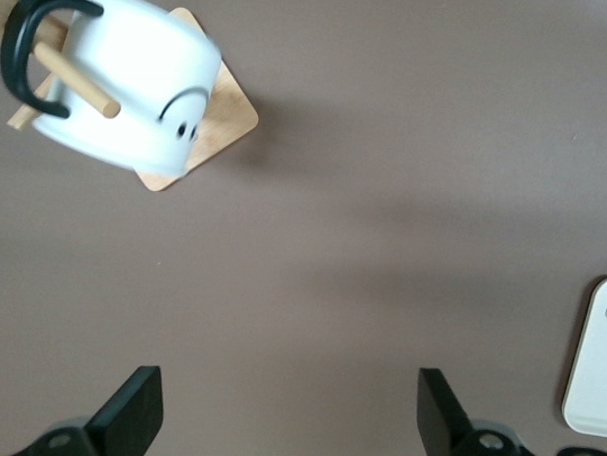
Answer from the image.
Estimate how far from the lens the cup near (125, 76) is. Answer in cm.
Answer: 24.2 cm.
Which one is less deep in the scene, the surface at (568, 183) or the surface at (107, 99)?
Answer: The surface at (107, 99).
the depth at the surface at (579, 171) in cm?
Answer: 54.0 cm.
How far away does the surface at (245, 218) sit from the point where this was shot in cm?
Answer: 54.7 cm.
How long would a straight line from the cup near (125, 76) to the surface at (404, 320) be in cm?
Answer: 44.7 cm.
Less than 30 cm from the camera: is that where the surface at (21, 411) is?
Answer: No.
